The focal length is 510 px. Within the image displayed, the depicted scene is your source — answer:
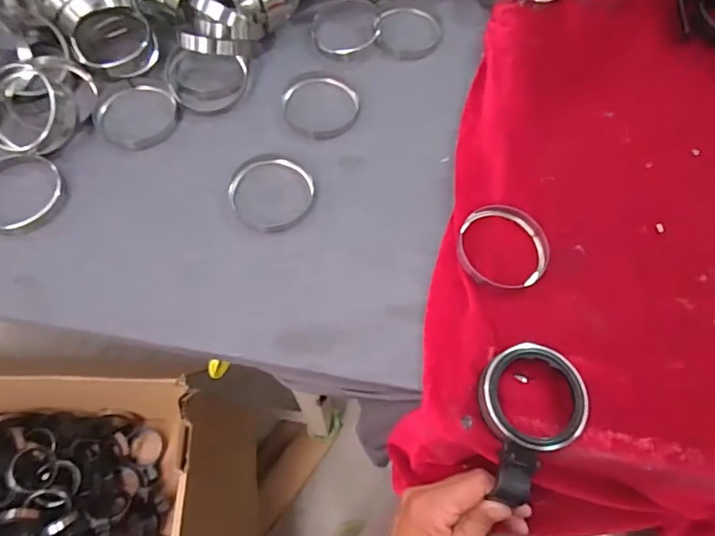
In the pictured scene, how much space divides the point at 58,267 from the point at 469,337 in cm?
32.6

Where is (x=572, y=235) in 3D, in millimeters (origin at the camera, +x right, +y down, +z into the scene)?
(177, -27, 417)

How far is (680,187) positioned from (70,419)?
3.343ft

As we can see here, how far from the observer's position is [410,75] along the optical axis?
50.1 centimetres

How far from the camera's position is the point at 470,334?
0.380 m

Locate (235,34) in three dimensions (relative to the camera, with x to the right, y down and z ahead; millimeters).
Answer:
(-113, -216, 469)

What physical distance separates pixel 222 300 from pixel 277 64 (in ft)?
0.790

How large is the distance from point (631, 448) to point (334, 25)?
0.457 meters

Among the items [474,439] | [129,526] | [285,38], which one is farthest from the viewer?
[129,526]

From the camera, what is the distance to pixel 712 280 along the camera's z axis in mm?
409

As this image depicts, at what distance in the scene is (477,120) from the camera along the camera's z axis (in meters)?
0.468

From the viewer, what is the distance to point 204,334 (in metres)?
0.394

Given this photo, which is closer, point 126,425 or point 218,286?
point 218,286

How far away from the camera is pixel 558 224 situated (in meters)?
0.421

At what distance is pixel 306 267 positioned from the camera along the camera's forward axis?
1.386 feet

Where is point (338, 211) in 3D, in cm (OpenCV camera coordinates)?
(-1.6, -4.8, 43.6)

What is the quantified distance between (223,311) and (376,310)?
0.397 ft

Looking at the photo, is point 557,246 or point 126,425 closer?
point 557,246

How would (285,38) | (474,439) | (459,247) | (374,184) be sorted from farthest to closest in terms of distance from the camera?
(285,38)
(374,184)
(459,247)
(474,439)

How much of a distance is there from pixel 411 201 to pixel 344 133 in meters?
0.093

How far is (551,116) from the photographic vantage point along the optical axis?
0.471 meters

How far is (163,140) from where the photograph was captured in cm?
46.2
